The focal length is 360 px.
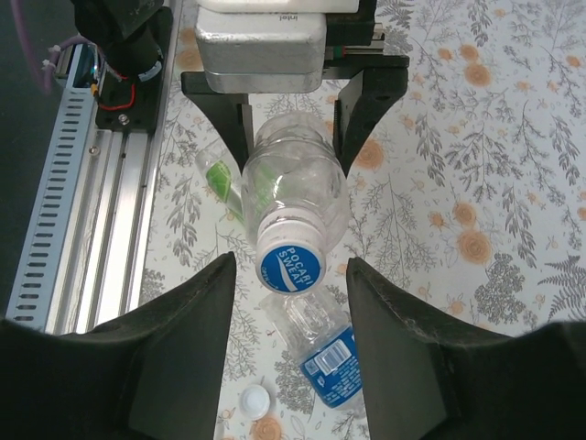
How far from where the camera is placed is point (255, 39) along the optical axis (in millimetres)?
110

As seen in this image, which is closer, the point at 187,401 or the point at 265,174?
the point at 187,401

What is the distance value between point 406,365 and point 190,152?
0.412 metres

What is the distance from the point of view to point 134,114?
0.435 m

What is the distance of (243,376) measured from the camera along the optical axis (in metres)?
0.362

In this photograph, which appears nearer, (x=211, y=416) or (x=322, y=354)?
(x=211, y=416)

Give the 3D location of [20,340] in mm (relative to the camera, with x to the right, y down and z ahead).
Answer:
(-28, 13, 37)

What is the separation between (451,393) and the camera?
56 mm

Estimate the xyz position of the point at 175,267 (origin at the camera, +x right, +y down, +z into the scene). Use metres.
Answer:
(-0.130, 0.053, 0.392)

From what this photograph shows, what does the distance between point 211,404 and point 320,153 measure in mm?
132

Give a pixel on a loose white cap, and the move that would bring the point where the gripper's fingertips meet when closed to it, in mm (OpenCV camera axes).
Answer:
[254,401], offset (-39, 161, 206)

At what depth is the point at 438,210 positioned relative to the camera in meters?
0.441

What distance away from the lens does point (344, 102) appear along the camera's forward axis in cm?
21.9

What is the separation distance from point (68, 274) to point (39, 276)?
0.093 feet

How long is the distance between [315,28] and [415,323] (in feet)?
0.292

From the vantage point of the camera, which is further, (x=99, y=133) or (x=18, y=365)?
(x=99, y=133)

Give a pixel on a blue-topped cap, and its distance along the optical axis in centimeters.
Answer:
[291,266], 14.6 centimeters

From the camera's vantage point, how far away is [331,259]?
409 mm

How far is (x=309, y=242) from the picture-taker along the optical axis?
0.473 ft
